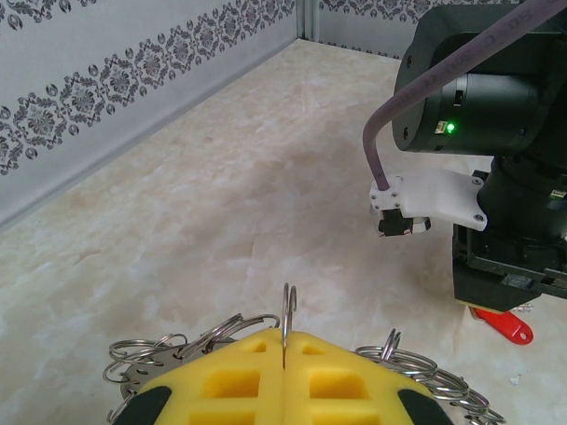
Question: Give me the depth of the spot at 176,301. (in cm) No need to be exact. Leave out the unit.
Answer: 34

Question: What's the range from the camera to the red tag located at 504,325, in cm? No need to be exact. Leave out the unit.
Answer: 30

Question: the depth at the spot at 346,43, in cm? No need to be exact. Leave out the unit.
Answer: 79

Question: Work out whether the spot at 33,395 or the spot at 374,25 is the more distant one.
Answer: spot at 374,25

Question: Tell me how much more distant the spot at 393,280 is than the spot at 560,194. (in cm) No need to be exact. Leave out the unit.
Answer: 14

